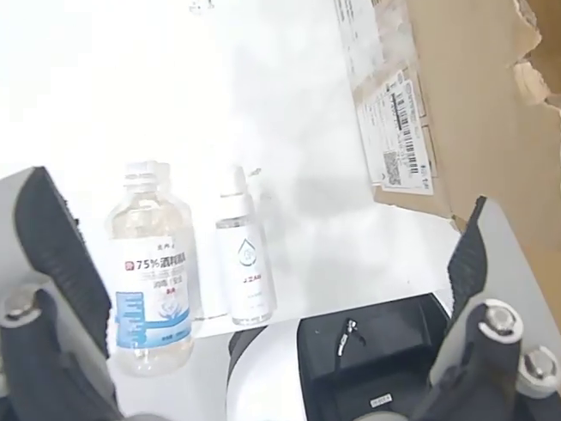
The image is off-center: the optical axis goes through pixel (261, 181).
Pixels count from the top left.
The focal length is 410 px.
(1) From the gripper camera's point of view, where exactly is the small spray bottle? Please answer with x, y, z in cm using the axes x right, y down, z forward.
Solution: -2.2, 6.8, 36.0
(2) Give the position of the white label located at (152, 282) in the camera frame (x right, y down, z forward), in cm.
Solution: -9.6, 8.4, 33.4
